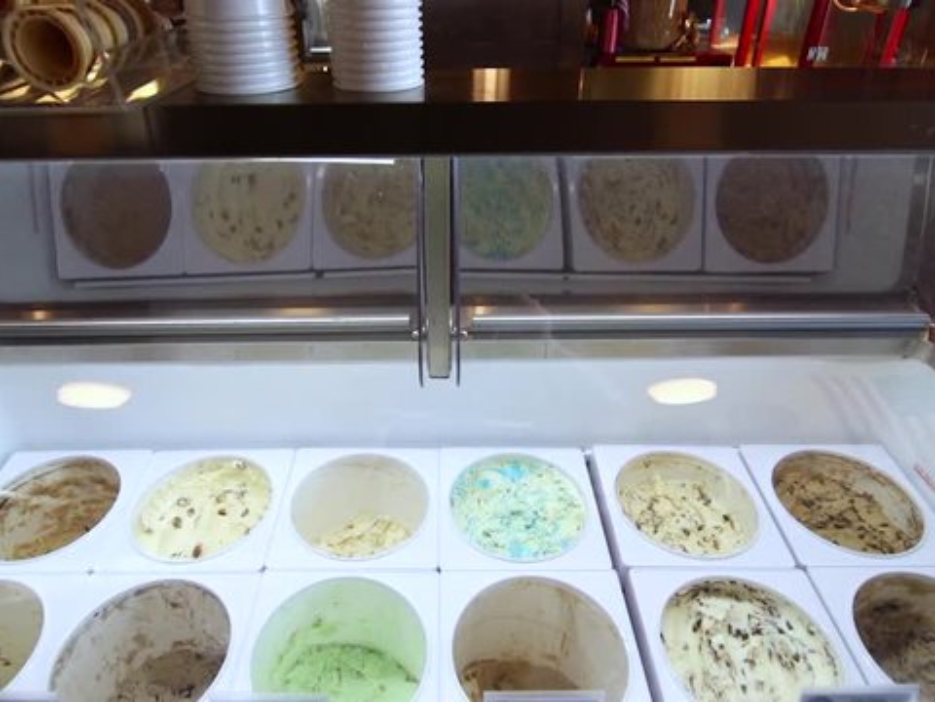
**What's the spatial distance between the cookie dough ice cream at (848, 504) and the metal trim at (682, 318)?**
Straight line: 0.4 metres.

**Looking at this picture, how long is the metal trim at (682, 318)?**
Somewhere around 0.7 metres.

